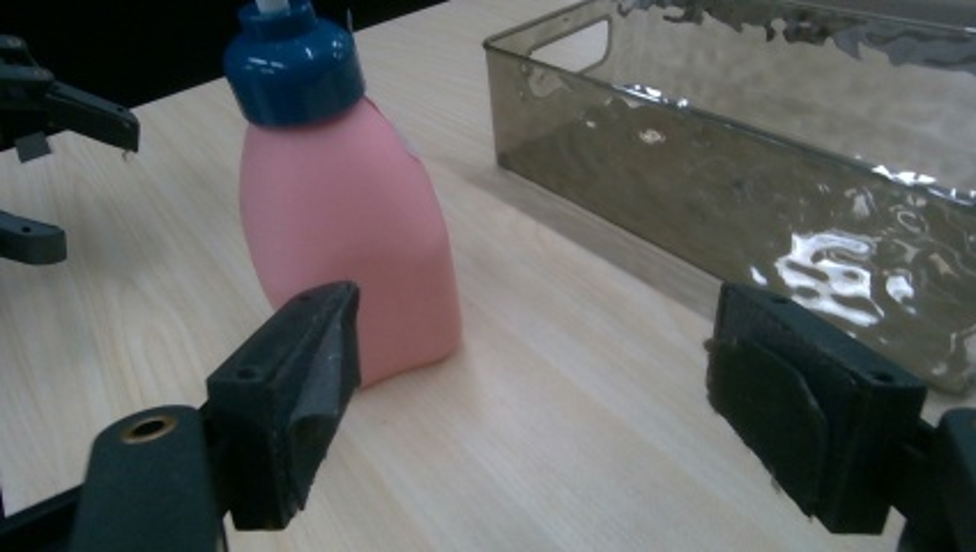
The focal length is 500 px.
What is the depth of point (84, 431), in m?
0.209
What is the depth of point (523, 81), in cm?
25.9
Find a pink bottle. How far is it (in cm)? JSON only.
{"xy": [339, 210], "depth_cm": 15.2}
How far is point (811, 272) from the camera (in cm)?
19.8
